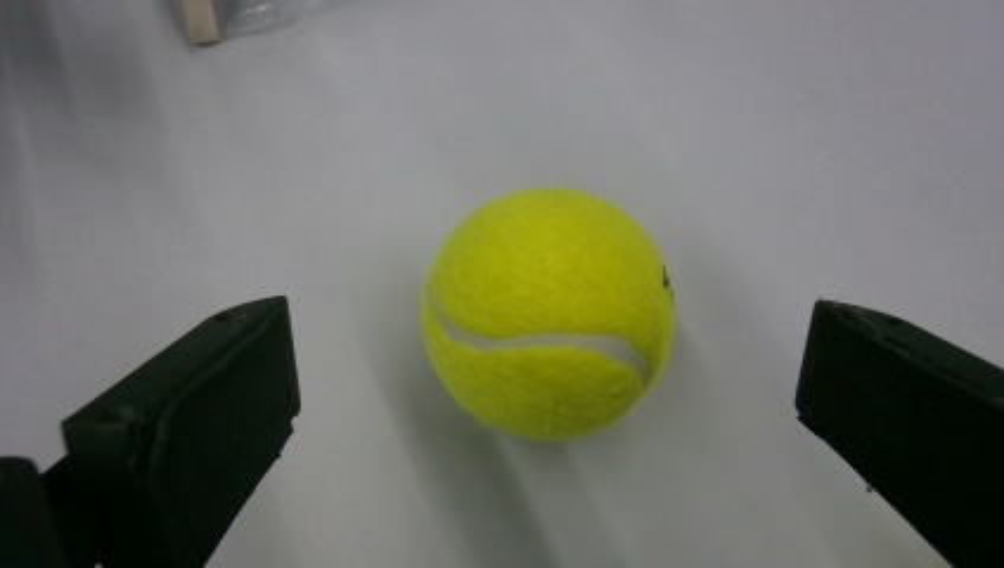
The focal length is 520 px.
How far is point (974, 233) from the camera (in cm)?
19.5
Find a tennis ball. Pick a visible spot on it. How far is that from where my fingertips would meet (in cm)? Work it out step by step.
Where the fingertips would meet: at (541, 313), depth ≈ 11.2 cm
Tennis ball: at (548, 294), depth ≈ 10.8 cm
Ahead = object depth - fingertip depth = 10.8 - 11.2 = -0.4 cm
Right of the fingertips ≈ 0.1 cm
Down from the fingertips ≈ -0.4 cm
Straight-line distance = √(ahead² + right² + down²) = √((-0.4)² + 0.1² + (-0.4)²) = 0.6 cm
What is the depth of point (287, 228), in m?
0.18
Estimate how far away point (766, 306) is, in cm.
18.0
